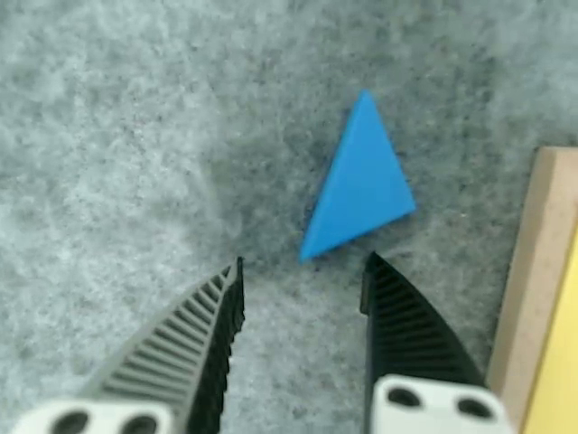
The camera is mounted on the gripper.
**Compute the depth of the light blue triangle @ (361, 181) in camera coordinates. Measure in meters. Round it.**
The camera is 0.11 m from the light blue triangle @ (361, 181).

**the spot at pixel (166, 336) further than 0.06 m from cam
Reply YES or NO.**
YES

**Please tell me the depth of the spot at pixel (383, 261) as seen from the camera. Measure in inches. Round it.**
That's 5 in.

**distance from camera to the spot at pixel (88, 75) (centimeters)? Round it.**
11 cm from the camera.

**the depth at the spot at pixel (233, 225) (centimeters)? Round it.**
12 cm from the camera.

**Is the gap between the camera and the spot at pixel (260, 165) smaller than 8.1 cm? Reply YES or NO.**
NO

